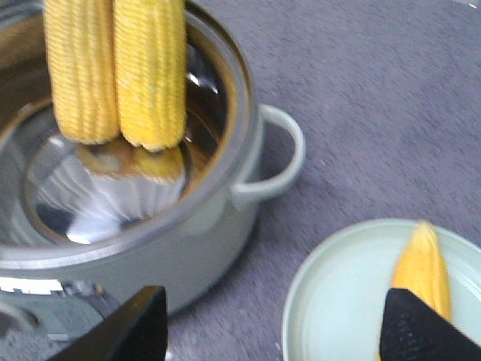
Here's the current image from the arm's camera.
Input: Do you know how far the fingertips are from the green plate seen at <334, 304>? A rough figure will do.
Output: 25 centimetres.
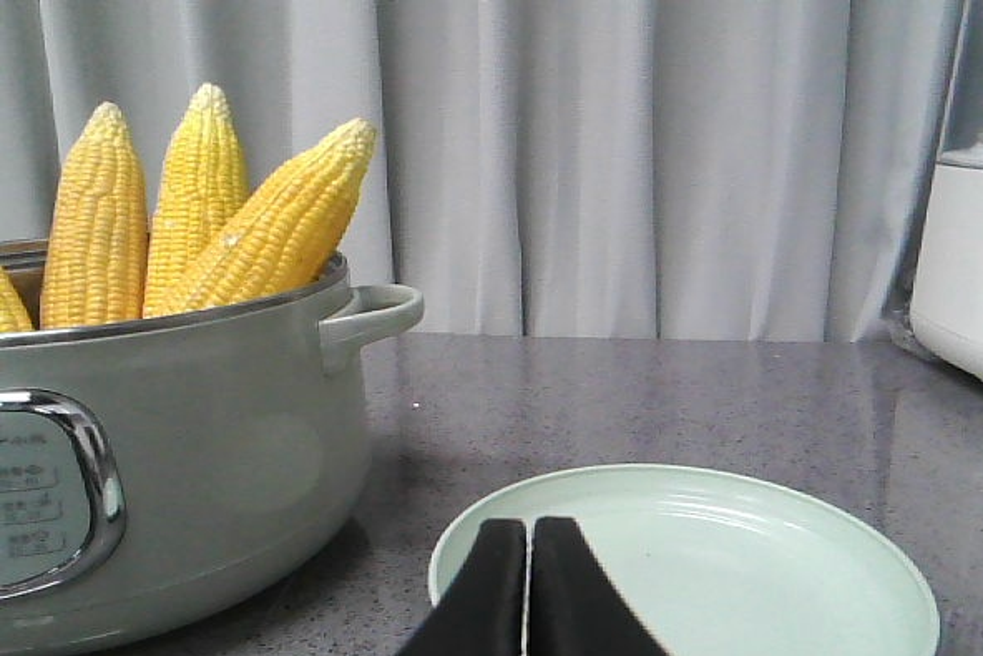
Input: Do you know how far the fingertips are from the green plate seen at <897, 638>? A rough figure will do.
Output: 24 centimetres.
